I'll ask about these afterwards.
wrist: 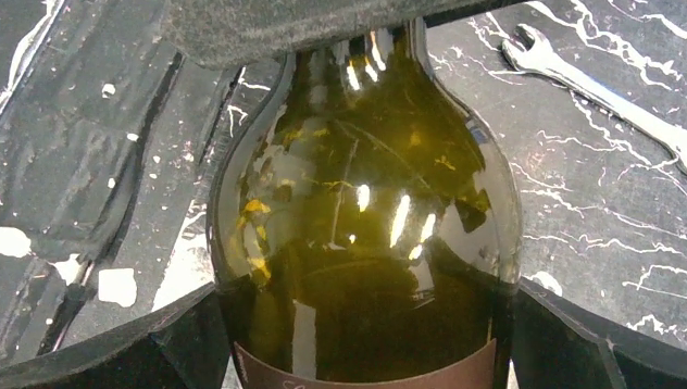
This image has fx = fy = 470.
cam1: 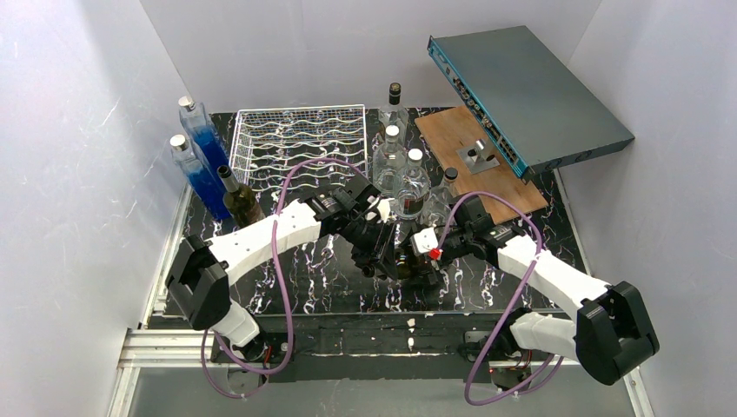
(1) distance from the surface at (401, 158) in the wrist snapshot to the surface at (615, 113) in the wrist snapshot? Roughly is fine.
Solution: 11 inches
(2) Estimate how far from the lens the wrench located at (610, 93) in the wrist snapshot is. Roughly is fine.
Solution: 12 inches
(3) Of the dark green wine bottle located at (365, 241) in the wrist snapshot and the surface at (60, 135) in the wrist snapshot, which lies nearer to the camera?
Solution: the dark green wine bottle located at (365, 241) in the wrist snapshot
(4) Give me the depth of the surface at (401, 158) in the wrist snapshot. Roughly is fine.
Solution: 4 inches
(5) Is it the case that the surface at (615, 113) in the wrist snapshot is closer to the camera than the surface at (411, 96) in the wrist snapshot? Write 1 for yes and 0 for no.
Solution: 0
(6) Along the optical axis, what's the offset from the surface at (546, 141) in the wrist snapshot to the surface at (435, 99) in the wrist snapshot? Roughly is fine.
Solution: -8 inches
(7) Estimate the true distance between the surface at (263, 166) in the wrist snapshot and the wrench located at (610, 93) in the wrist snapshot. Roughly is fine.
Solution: 12 inches
